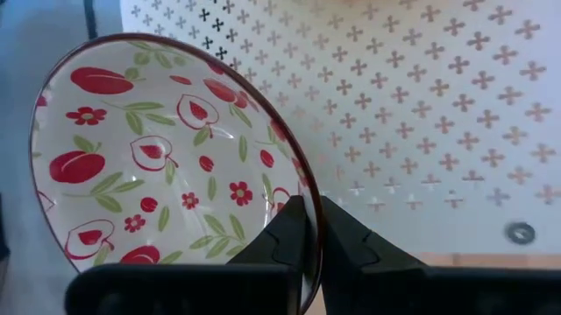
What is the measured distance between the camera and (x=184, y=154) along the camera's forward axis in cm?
13.8

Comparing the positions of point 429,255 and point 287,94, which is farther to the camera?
point 287,94

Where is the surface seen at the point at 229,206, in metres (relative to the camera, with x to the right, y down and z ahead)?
(-0.026, 0.022, 0.134)

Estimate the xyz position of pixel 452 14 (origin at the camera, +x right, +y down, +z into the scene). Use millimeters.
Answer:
(71, -62, 118)

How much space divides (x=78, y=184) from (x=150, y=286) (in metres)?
0.130

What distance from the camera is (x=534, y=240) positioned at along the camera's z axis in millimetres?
113

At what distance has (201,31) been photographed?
16.4 centimetres

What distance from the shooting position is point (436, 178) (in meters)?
0.125

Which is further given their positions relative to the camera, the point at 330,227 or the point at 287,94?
the point at 287,94

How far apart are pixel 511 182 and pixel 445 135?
0.102ft

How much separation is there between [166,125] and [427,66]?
12.1cm

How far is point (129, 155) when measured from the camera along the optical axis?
5.53 inches

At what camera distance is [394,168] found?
13.1 centimetres

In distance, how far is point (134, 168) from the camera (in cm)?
14.2

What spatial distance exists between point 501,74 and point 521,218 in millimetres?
59

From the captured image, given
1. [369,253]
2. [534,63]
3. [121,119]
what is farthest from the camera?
[121,119]

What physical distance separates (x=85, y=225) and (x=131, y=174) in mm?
32

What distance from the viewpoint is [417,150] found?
0.127 meters

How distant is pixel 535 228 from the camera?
112 millimetres

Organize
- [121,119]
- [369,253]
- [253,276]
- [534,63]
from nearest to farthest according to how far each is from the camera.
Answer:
[253,276], [369,253], [534,63], [121,119]

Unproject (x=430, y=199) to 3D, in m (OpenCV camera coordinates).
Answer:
(0.066, 0.017, 0.126)

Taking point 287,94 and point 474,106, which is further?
point 287,94

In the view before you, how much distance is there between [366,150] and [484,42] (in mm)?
64
